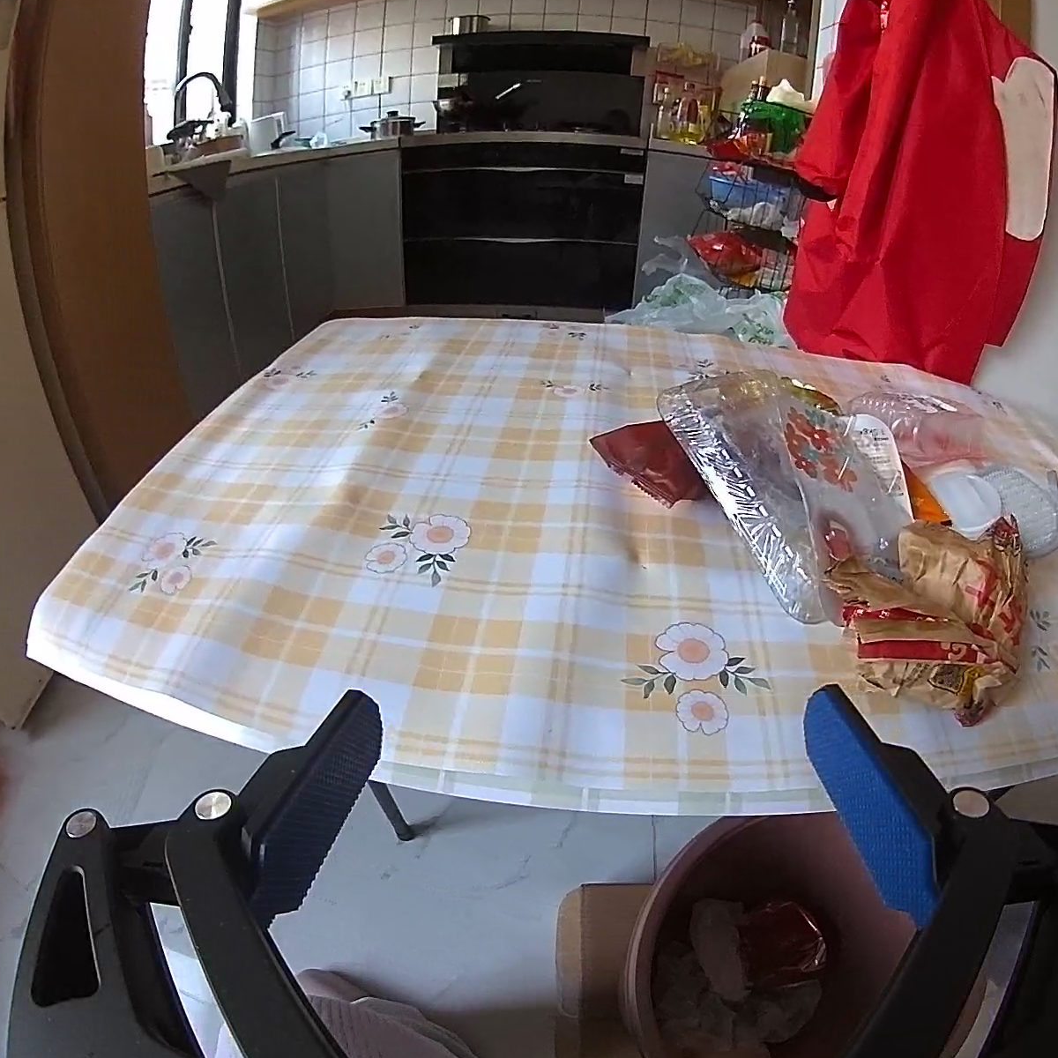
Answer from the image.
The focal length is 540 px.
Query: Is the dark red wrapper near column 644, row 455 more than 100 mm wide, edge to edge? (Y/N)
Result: N
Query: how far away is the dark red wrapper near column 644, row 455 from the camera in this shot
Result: about 342 mm
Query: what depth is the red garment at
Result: about 561 mm
